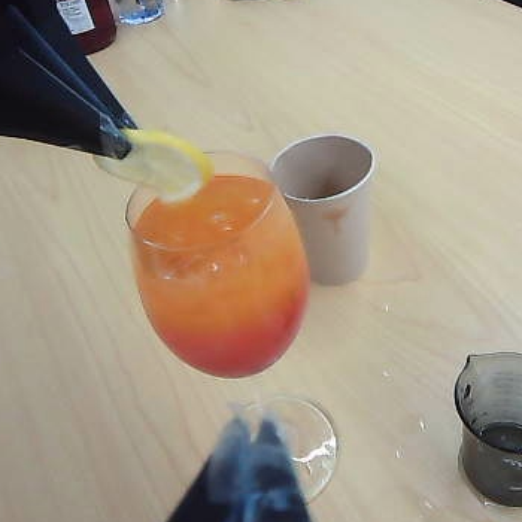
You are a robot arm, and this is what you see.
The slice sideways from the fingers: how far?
Measured left/right from the fingertips, the slice sits 6.0 cm left.
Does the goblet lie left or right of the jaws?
Horizontally, the goblet is offset from the gripper to the left.
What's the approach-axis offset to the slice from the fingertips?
Looking down the gripper's axis, the fingertips are behind the slice by 18.8 cm.
